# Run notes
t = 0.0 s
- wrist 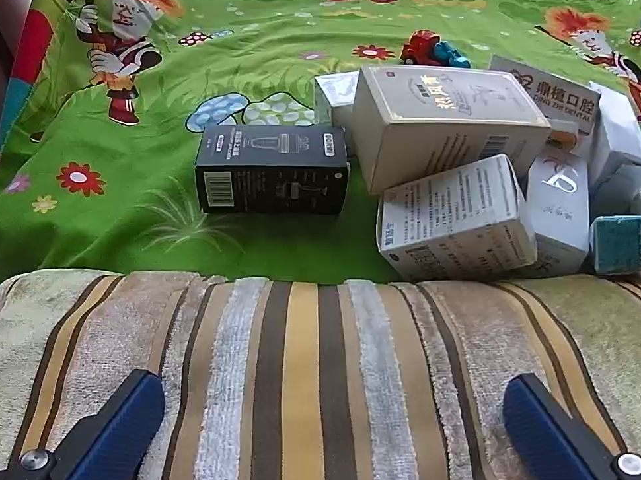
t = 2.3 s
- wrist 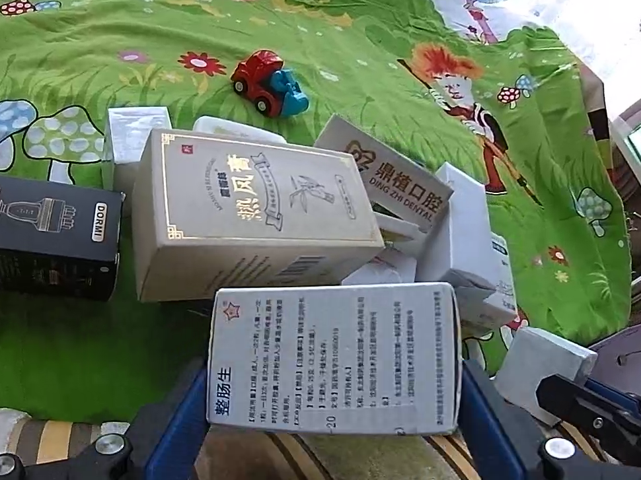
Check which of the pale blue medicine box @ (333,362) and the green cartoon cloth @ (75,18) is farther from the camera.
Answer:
The green cartoon cloth
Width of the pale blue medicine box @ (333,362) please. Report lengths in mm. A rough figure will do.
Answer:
38mm
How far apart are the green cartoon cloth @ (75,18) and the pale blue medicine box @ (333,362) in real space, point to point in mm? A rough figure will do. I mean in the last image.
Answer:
355mm
